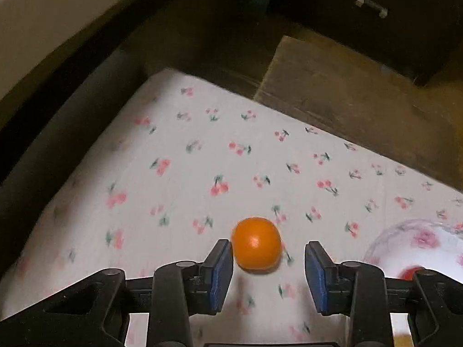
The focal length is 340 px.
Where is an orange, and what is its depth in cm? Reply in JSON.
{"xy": [256, 240], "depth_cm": 21.2}
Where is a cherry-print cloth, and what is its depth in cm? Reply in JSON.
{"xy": [193, 157], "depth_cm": 26.5}
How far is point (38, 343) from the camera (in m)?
0.053
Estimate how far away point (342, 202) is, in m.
0.290
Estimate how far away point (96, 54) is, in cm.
21.1
